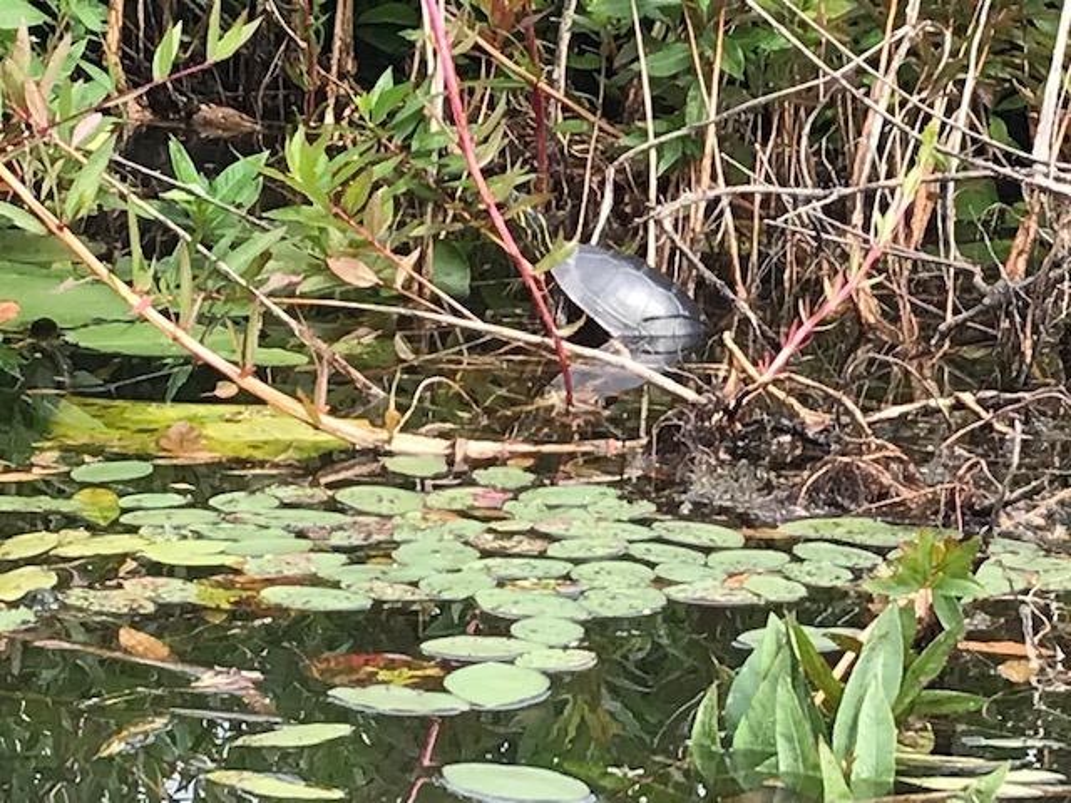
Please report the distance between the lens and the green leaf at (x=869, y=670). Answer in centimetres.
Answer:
Looks like 159.3 cm.
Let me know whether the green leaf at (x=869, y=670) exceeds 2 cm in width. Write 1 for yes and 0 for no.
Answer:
1
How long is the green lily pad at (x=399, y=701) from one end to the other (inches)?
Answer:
About 3.7 in, I think.
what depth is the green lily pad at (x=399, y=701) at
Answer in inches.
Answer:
64.9 in.
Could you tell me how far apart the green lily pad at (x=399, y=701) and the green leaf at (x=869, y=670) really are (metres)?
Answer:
The distance is about 0.310 m.
